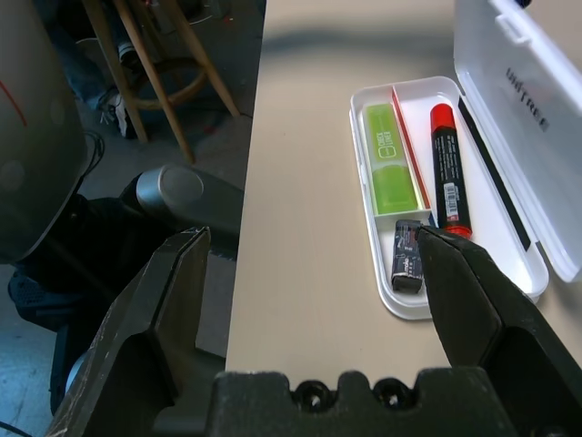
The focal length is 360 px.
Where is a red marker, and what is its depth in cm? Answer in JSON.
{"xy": [453, 218], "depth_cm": 20.8}
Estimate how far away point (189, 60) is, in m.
1.50
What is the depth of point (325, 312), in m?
0.20
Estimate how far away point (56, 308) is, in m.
0.36
